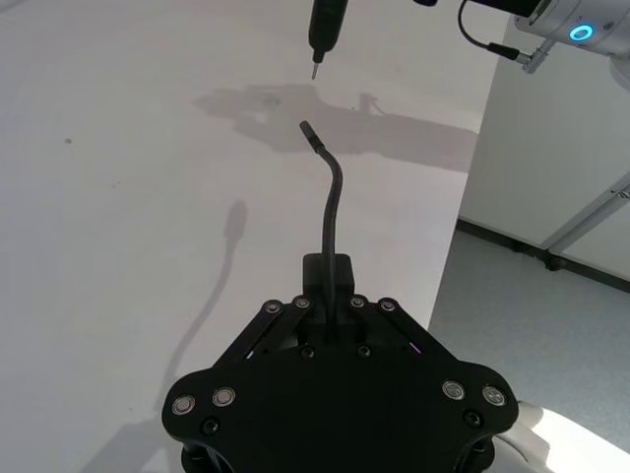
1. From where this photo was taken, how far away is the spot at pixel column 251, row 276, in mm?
roughly 282 mm
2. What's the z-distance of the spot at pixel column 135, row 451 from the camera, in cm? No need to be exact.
roughly 22 cm
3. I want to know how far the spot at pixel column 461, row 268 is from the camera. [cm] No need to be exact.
roughly 124 cm
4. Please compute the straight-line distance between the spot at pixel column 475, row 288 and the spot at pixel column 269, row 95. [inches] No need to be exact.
roughly 40 in
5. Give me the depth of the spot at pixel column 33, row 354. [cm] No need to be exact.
roughly 24 cm
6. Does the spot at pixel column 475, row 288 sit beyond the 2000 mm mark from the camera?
no
